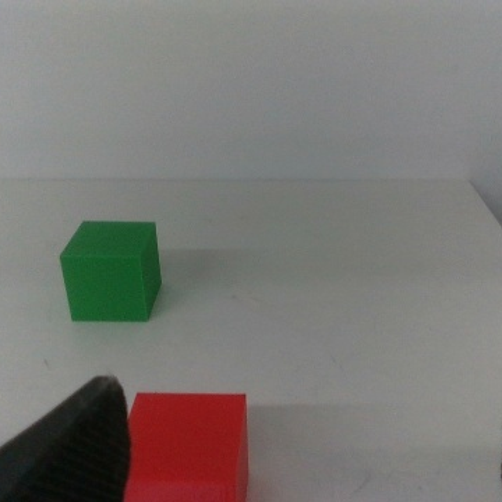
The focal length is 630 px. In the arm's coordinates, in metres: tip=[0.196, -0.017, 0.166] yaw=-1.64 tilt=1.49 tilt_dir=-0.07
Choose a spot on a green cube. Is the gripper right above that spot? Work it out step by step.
Green cube: at (110, 253)
Spot straight below the gripper: below the image
Error right in the image ~ -0.118 m
Error up in the image ~ 0.266 m
Image right, in the arm's axes = (cos(yaw), sin(yaw)) = (cos(-1.64), sin(-1.64)) = (-0.069, -0.998)
Image up, in the arm's axes = (-sin(yaw), cos(yaw)) = (0.998, -0.069)
Move = error right * image right + error up * image up = -0.118 * (-0.069, -0.998) + 0.266 * (0.998, -0.069) = (0.274, 0.099) m
Goal = tip + move = (0.196, -0.017) + (0.274, 0.099) = (0.470, 0.082) m
Distance to move = sqrt(0.274**2 + 0.099**2) = 0.291 m
Lined up (within 0.02 m)? 0.291 >= 0.02, so no
